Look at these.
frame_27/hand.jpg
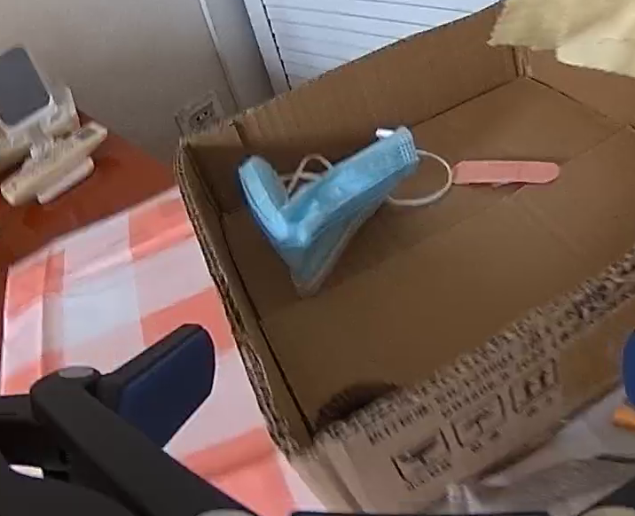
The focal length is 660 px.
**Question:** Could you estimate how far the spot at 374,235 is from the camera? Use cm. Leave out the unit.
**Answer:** 36.6

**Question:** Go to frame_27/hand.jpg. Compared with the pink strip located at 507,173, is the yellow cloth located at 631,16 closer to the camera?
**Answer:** Yes

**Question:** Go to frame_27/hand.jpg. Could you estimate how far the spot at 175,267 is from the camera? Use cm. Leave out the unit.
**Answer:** 42.4

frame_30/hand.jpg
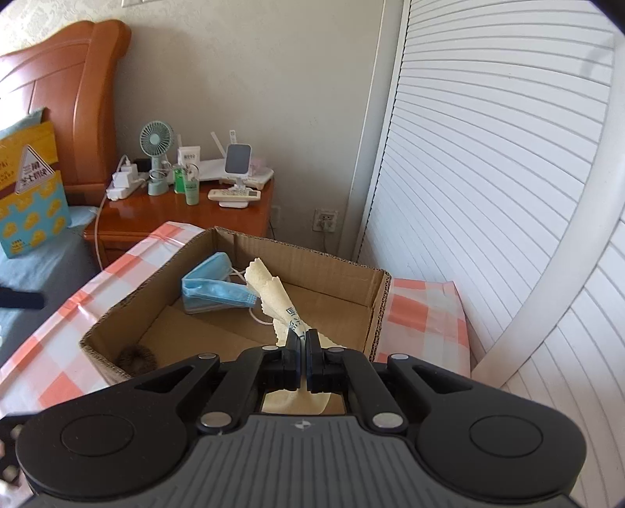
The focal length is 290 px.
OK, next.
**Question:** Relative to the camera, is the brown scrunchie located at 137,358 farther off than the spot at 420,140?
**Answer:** No

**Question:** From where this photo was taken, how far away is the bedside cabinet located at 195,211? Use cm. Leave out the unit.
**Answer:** 69.0

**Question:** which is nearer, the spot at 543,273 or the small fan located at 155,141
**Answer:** spot at 543,273

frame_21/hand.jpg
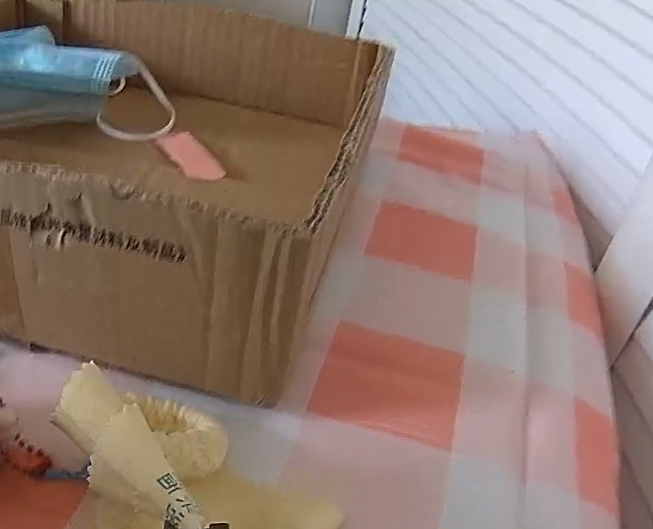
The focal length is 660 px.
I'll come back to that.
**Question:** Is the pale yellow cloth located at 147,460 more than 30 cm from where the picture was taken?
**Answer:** No

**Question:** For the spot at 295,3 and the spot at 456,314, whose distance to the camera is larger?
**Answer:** spot at 295,3

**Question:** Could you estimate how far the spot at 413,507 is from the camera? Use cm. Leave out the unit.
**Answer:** 21.2

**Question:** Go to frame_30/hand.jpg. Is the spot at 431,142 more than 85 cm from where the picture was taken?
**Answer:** No

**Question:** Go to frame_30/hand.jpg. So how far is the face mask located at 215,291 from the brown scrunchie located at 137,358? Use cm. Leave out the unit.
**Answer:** 11.8

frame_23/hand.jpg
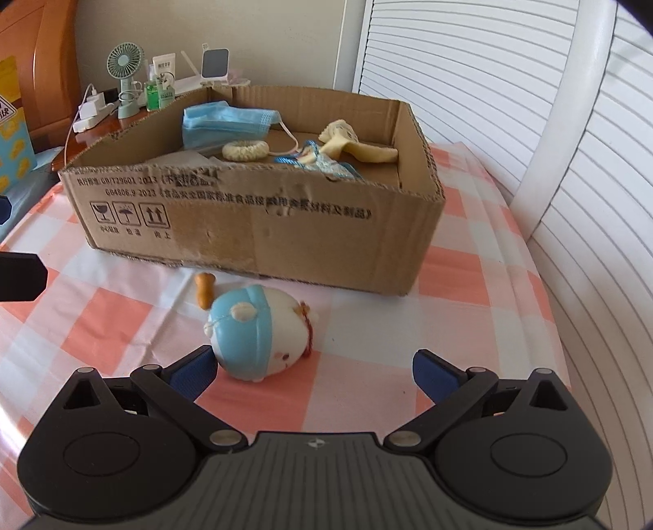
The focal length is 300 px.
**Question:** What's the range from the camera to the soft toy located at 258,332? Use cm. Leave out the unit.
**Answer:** 12.3

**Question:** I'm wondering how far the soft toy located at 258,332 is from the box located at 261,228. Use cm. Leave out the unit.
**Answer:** 6.5

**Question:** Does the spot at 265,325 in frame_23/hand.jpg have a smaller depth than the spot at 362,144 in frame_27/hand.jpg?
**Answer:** Yes

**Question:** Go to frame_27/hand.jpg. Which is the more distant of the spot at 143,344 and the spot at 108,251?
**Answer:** spot at 108,251

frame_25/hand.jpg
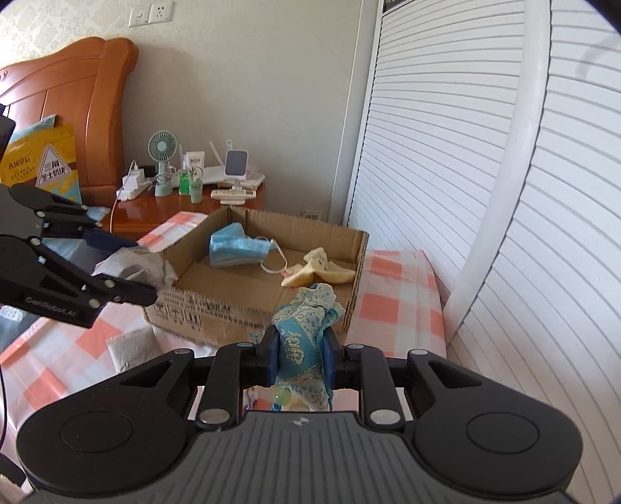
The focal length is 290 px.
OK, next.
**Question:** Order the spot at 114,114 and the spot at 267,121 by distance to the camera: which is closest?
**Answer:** spot at 114,114

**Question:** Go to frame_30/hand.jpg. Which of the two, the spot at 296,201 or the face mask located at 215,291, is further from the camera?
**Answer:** spot at 296,201

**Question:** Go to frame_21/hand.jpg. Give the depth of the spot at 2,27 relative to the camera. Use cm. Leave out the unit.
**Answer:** 38.9

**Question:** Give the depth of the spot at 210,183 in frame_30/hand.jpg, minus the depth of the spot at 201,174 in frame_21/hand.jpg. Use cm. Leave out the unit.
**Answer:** 49.1

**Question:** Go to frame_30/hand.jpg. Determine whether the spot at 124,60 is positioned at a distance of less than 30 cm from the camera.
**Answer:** No

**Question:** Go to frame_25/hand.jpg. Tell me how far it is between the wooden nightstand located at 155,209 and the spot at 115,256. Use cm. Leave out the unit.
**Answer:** 64.5

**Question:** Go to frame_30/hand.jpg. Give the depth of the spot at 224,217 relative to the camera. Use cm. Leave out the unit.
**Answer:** 67.5

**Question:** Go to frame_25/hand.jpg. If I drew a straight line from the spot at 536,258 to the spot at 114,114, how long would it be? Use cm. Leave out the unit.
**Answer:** 109.5

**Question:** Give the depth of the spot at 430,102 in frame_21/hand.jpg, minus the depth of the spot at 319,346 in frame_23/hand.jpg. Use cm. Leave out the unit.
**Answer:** 58.7

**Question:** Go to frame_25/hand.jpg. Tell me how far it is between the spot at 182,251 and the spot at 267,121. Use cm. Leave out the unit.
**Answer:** 74.8

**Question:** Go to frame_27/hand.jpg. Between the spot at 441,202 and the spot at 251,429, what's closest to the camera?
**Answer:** spot at 251,429

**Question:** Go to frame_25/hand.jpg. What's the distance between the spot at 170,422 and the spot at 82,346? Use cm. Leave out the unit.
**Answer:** 35.8

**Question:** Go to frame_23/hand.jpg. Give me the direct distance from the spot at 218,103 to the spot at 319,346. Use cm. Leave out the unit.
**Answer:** 29.2

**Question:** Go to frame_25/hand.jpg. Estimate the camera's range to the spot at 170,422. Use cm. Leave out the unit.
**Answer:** 5.0

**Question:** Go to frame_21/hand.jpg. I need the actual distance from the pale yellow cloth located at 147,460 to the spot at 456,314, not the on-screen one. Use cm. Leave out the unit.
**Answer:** 18.9

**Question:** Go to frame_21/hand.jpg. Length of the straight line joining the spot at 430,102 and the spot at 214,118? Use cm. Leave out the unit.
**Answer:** 41.3

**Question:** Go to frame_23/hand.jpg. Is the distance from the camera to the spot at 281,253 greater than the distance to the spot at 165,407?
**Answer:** Yes

